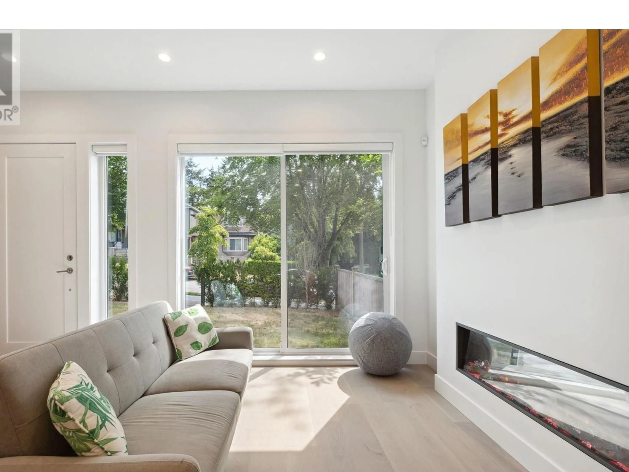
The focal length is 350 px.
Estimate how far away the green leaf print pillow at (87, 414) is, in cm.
111.8
